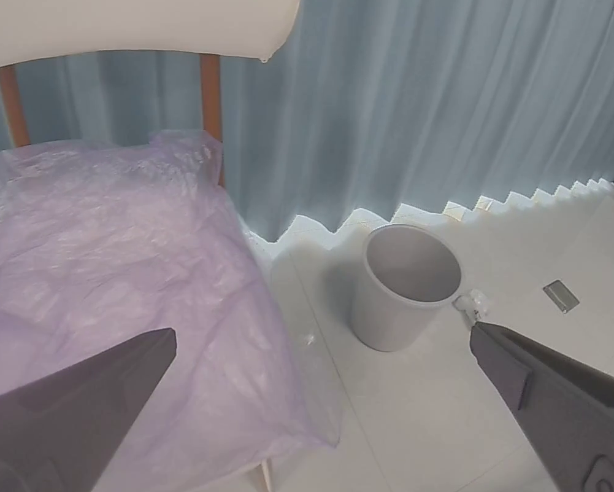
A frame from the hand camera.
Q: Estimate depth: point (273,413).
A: About 8.8in.
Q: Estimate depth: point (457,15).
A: About 22.8in.
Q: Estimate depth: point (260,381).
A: About 9.2in.
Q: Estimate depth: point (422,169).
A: About 39.6in.
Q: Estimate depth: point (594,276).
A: About 38.7in.
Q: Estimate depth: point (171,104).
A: About 24.0in.
